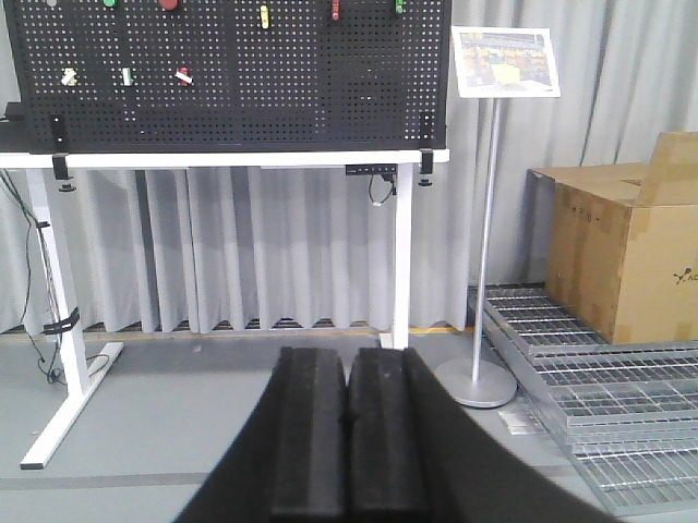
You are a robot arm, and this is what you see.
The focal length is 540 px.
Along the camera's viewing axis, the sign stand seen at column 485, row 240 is 1.7 m out.
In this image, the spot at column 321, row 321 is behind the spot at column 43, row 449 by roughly 0.8 m.
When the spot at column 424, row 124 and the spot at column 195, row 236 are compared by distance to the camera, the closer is the spot at column 424, row 124.
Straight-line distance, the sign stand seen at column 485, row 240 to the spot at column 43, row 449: 1.4 m.
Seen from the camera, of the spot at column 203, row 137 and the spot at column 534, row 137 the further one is the spot at column 534, row 137.
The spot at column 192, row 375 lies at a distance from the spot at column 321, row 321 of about 0.6 m.
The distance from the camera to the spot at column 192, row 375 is 1.9 m.
